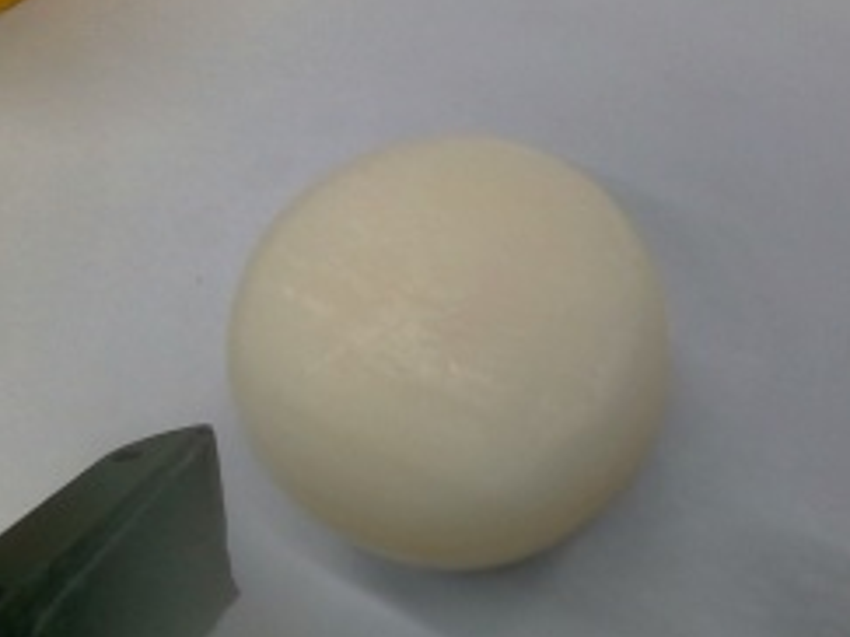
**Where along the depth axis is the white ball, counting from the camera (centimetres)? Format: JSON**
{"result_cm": 11}

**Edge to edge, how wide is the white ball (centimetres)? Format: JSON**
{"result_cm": 6}

